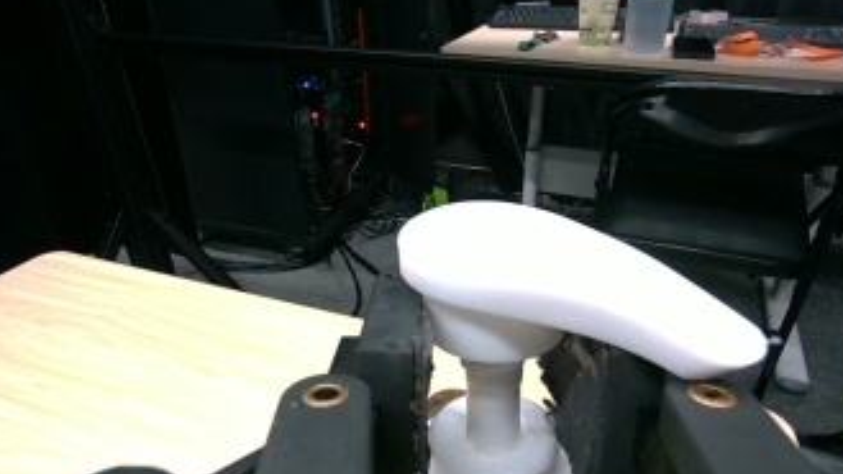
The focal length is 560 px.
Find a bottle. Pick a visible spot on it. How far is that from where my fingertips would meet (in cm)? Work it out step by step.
Where the fingertips would meet: at (483, 306), depth ≈ 11.2 cm
Bottle: at (641, 11), depth ≈ 105.6 cm
Ahead = object depth - fingertip depth = 105.6 - 11.2 = 94.4 cm
Right of the fingertips ≈ 37.7 cm
Down from the fingertips ≈ -50.7 cm
Distance = √(ahead² + right² + down²) = √(94.4² + 37.7² + (-50.7)²) = 113.6 cm
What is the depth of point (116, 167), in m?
1.469
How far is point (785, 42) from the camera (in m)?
1.060
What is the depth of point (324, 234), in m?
1.868
